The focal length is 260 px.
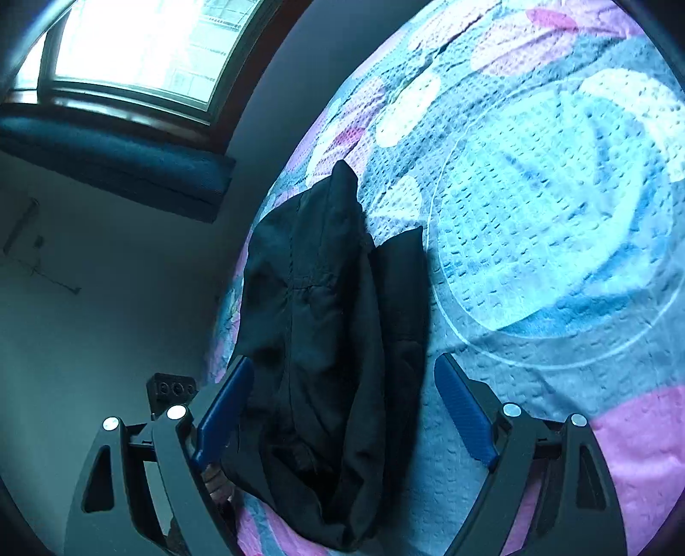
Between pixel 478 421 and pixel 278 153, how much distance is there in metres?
0.882

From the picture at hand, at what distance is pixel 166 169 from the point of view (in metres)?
0.635

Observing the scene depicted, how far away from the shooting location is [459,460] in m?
0.091

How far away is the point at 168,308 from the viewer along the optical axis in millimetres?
1189

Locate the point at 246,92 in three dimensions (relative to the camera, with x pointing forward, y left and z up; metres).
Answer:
(0.568, 0.291, 0.575)

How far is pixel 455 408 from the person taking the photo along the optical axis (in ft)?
0.284

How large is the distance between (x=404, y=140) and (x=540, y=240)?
153 mm

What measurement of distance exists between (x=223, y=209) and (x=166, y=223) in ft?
1.149

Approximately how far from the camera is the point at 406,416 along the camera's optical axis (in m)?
0.122

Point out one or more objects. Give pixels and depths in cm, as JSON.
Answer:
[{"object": "bedspread", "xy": [557, 235], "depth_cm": 8.4}]

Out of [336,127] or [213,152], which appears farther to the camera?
[213,152]

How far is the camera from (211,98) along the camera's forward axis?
2.019 feet

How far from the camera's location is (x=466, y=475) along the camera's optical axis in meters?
0.085

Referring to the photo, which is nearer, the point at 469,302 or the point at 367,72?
the point at 469,302

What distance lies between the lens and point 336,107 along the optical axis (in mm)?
373

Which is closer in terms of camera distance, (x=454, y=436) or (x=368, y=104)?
(x=454, y=436)

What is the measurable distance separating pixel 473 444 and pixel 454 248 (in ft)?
0.330

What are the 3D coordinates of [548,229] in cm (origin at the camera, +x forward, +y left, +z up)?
(8.8, -8.9, 2.6)
